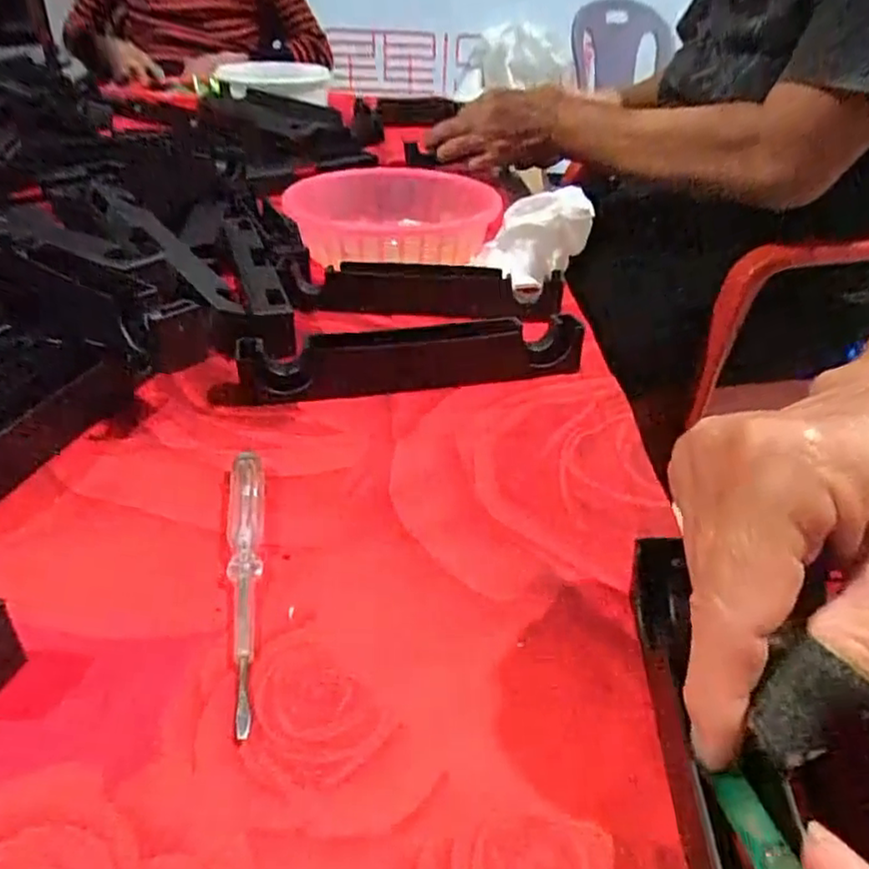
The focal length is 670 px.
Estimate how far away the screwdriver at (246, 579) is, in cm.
25.4
